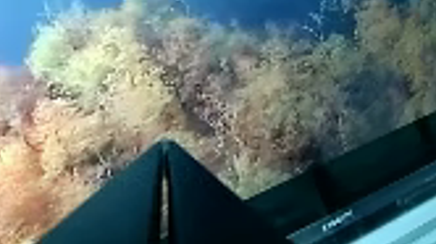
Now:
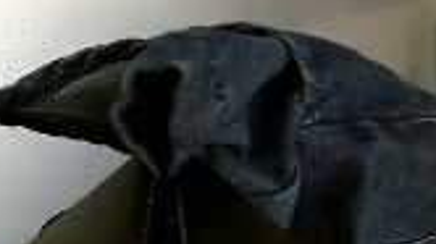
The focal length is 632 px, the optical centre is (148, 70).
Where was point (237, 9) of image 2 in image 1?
out of view
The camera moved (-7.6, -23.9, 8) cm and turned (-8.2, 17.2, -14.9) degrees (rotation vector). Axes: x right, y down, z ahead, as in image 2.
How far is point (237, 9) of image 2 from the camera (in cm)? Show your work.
In image 1: out of view, so can't triangulate
Depth by eye ≈ 31.4 cm
